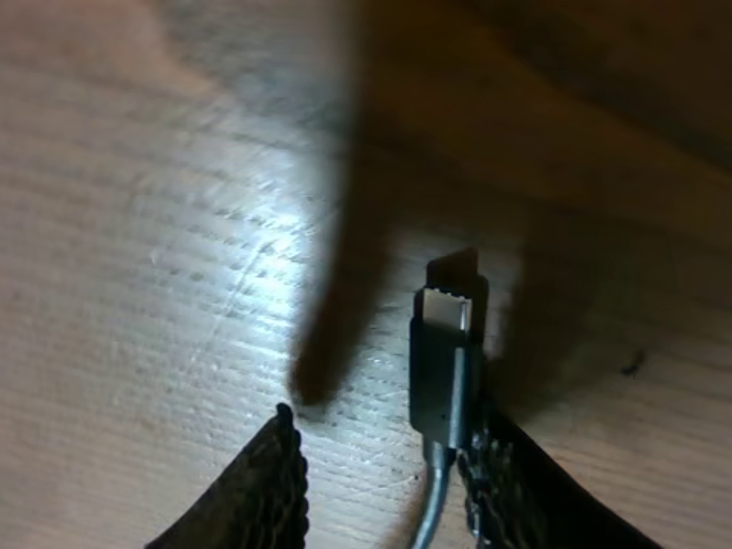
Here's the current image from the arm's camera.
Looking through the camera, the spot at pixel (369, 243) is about 0.078 m away.
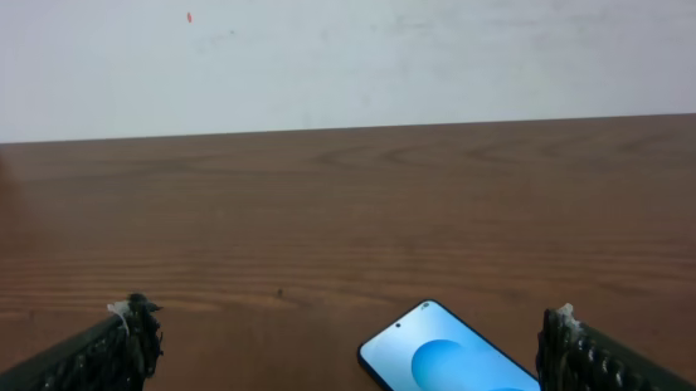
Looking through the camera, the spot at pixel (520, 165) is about 0.493 m away.
